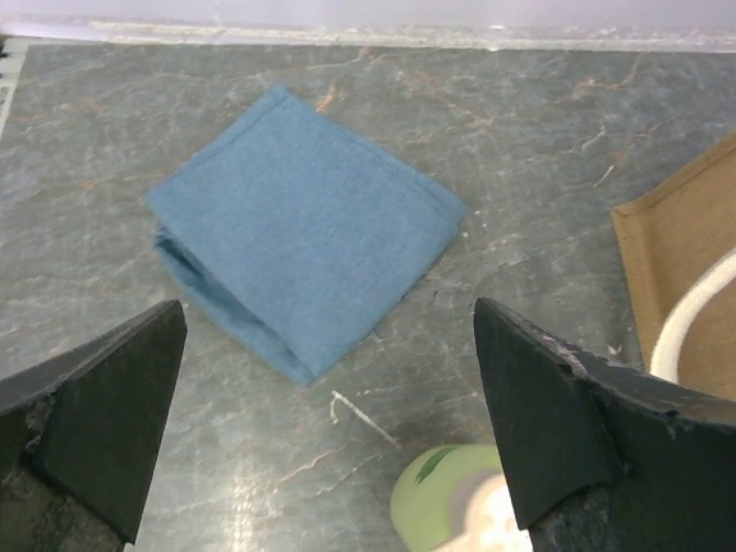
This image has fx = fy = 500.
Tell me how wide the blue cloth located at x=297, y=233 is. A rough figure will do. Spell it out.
twenty-two centimetres
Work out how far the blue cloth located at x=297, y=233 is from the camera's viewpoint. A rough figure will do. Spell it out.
forty-four centimetres
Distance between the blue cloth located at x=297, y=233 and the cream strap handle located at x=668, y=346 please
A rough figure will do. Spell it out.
twenty-eight centimetres
